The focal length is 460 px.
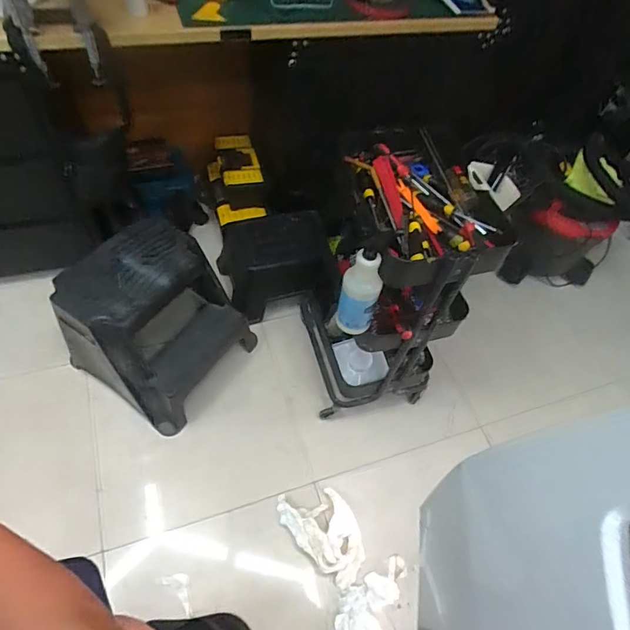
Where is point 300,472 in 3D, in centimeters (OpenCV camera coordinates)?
(-4.7, 49.0, 143.4)

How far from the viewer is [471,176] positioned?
42.54 inches

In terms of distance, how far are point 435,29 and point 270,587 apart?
1.598 meters

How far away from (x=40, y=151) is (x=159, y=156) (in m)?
0.669

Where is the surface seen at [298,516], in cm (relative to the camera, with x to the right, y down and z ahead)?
(-4.7, 58.5, 133.2)

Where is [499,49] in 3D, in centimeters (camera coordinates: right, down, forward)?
(58.1, -83.6, 145.0)

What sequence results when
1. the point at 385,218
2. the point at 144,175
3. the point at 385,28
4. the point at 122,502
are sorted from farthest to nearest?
the point at 144,175, the point at 122,502, the point at 385,28, the point at 385,218

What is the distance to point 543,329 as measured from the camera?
200.0cm

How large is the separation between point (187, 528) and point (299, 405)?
50.7cm

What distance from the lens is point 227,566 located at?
1288 mm

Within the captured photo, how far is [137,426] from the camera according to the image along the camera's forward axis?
1.484m

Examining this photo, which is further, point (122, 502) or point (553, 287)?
point (553, 287)

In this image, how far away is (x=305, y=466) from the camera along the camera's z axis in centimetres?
144.6

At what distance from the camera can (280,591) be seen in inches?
49.85

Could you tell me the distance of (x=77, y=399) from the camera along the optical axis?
60.59 inches

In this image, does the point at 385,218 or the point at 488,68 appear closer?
the point at 385,218

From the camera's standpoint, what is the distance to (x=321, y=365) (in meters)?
1.539

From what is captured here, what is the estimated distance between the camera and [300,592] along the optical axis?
1.254m

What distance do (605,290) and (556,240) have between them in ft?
1.215

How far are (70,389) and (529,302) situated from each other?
185.4cm

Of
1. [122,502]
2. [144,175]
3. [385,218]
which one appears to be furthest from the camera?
[144,175]

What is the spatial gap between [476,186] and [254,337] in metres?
0.941

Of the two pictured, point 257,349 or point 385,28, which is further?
point 257,349
